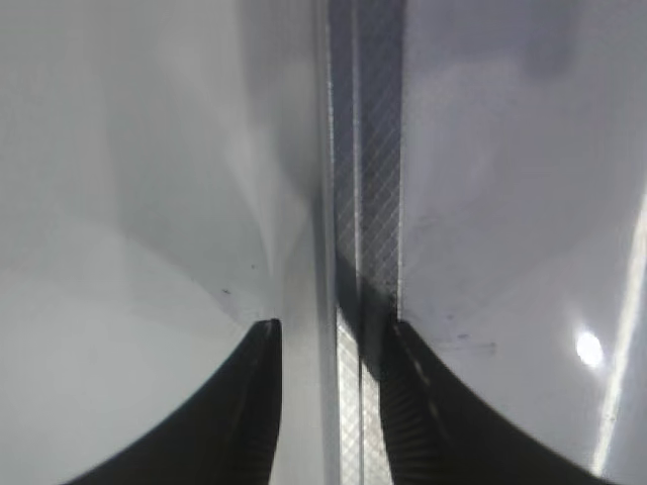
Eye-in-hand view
> Estimate the camera's range to the grey frame strip near (365, 203). Report lengths in centimeters. Reply in plain English.
12 centimeters from the camera.
> From this vantage point, how far off is the surface at (376, 133) in centimeters? Reply in plain English.
The depth is 11 centimeters.
> How far is the surface at (205, 423) to the grey frame strip near (365, 203) in centimeters? Reply in plain English.
About 6 centimeters.
> Estimate depth: the surface at (459, 234). Report lengths in centimeters. Reply in plain English.
That's 12 centimeters.
> How far off is the surface at (459, 234) from the surface at (186, 304) in centimeters? Reply in plain English.
My estimate is 7 centimeters.
> Could you tell me how far apart the surface at (569, 135) and the surface at (144, 17) really are in centimeters? Reply in plain English.
~10 centimeters
